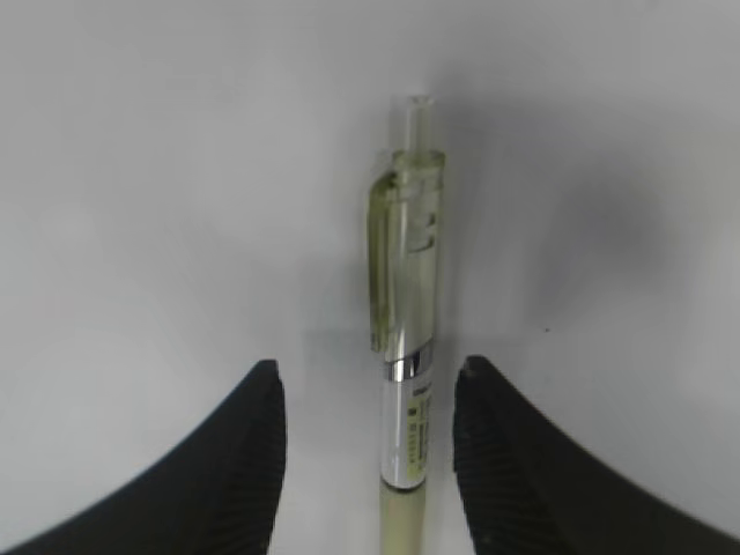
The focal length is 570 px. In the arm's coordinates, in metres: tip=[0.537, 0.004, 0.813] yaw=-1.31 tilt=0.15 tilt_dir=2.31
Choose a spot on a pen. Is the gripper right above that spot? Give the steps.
Pen: at (407, 193)
Where the gripper would land: (371, 345)
Offset right in the image ≈ 0.006 m
Offset up in the image ≈ 0.038 m
Image right, in the arm's axes = (cos(yaw), sin(yaw)) = (cos(-1.31), sin(-1.31)) = (0.258, -0.966)
Image up, in the arm's axes = (-sin(yaw), cos(yaw)) = (0.966, 0.258)
Move = offset right × image right + offset up × image up = 0.006 × (0.258, -0.966) + 0.038 × (0.966, 0.258) = (0.038, 0.004) m
Target = tip + move = (0.537, 0.004) + (0.038, 0.004) = (0.575, 0.008) m
Distance to move = √(0.038² + 0.004²) = 0.038 m
Lined up (within 0.02 m)? 0.038 ≥ 0.02, so no
